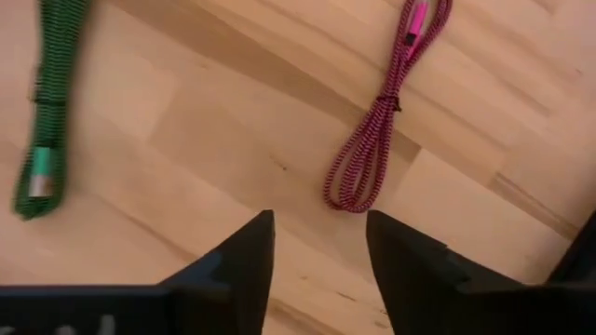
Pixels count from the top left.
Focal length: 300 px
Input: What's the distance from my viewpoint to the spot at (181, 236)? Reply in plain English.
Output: The depth of the spot at (181, 236) is 199 millimeters.
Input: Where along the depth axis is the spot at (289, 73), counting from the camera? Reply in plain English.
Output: From where the picture was taken, the spot at (289, 73) is about 193 millimeters away.
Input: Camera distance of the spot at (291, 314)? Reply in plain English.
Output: The spot at (291, 314) sits 201 millimeters from the camera.
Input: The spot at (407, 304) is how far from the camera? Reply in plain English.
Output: The spot at (407, 304) lies at roughly 77 millimeters from the camera.
